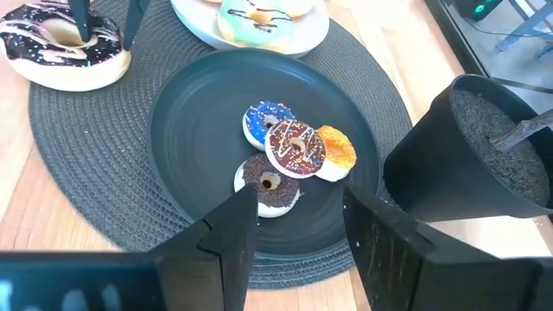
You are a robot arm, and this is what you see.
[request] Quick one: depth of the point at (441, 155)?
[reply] ~0.21 meters.
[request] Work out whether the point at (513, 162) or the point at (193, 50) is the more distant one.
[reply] The point at (193, 50).
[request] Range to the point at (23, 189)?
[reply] ~0.18 meters.
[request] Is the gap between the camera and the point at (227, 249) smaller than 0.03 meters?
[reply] No.
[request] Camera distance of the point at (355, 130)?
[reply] ~0.27 meters.
